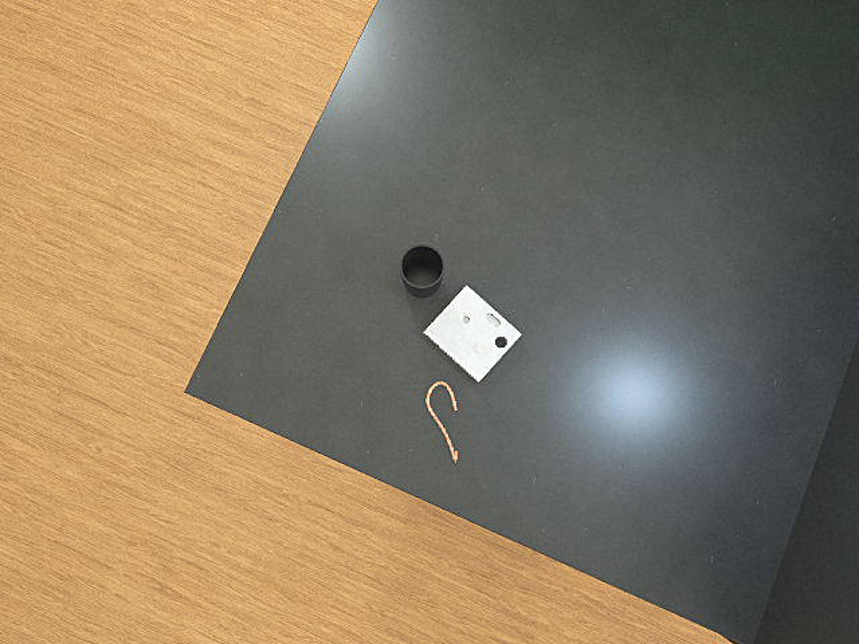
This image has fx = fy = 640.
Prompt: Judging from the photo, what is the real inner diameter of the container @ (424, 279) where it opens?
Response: 5.7 cm.

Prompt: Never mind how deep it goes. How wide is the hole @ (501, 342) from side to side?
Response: 1.9 cm.

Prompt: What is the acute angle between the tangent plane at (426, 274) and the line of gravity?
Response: 89 degrees.

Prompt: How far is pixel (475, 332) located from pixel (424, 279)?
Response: 11.3 cm.

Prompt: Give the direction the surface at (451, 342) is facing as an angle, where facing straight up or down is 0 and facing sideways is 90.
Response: 1 degree.

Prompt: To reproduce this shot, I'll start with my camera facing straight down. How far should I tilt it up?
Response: 8 degrees.

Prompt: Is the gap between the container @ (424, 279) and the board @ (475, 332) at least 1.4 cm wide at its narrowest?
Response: Yes.

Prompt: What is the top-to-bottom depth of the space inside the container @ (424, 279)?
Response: 9.0 cm.

